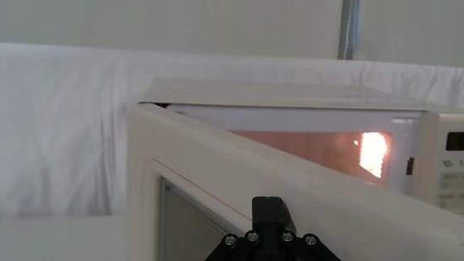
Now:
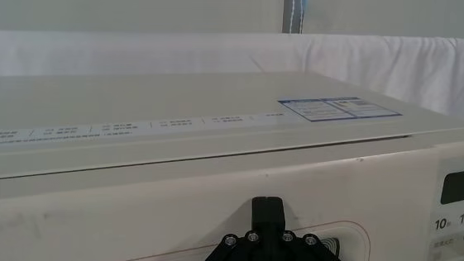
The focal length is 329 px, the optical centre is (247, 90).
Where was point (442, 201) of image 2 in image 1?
[447, 149]
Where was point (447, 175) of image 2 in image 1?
[449, 132]
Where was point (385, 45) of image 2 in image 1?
[423, 72]
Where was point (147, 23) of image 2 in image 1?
[233, 52]
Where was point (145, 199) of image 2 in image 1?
[294, 116]
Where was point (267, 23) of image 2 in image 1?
[325, 54]
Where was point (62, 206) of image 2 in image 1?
[262, 114]
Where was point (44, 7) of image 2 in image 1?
[163, 38]
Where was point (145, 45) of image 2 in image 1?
[246, 64]
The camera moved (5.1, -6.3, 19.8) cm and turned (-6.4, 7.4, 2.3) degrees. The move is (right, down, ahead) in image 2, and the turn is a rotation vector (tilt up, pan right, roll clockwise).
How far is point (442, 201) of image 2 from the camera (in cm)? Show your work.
In image 1: (447, 149)
Lens distortion: small
Without the rotation = (447, 149) rotated by (6.4, -7.4, -2.3) degrees = (392, 102)
Disparity in y = 102 - 201 = -99 px
Pixels from centre = 102 - 90 = 12 px
Depth = (focal length × move down - pixels from centre × move ahead) / disparity = (329 × (-6.3) - 12 × 19.8) / (-99) = (-2072.7 - 237.6) / (-99) = -2310.3 / (-99) = 23.3 cm
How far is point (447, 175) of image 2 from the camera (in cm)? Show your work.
In image 1: (449, 132)
Lens distortion: small
Without the rotation = (449, 132) rotated by (6.4, -7.4, -2.3) degrees = (394, 87)
Disparity in y = 87 - 175 = -88 px
Pixels from centre = 87 - 90 = -3 px
Depth = (focal length × move down - pixels from centre × move ahead) / disparity = (329 × (-6.3) - (-3) × 19.8) / (-88) = (-2072.7 - (-59.4)) / (-88) = -2013.3 / (-88) = 22.9 cm
